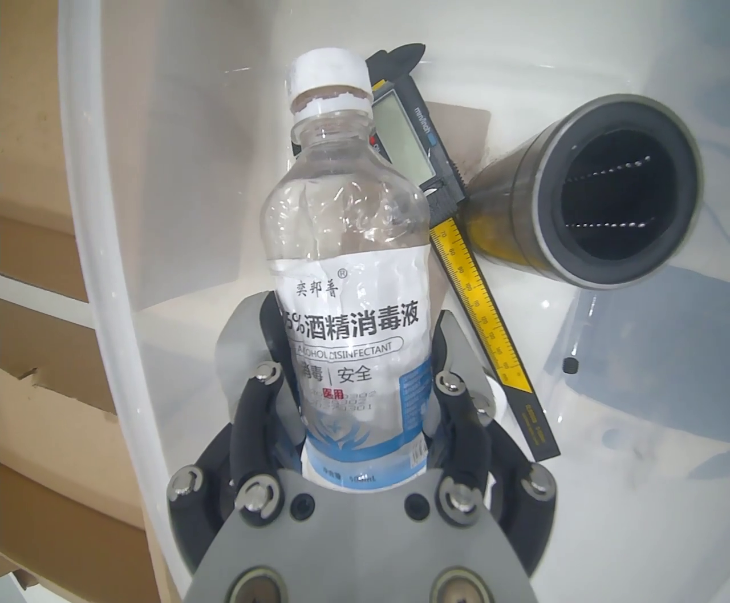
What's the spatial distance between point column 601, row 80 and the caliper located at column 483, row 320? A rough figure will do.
126 millimeters
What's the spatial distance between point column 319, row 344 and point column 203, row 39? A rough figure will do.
167 millimeters
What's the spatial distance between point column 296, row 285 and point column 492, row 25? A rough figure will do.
150 millimeters
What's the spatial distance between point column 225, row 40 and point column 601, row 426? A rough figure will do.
302 millimeters
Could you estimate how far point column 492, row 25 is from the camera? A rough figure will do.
114 millimeters
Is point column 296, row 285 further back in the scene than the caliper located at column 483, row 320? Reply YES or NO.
NO
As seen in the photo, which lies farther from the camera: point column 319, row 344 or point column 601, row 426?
point column 601, row 426
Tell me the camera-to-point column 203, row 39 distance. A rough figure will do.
127 millimeters
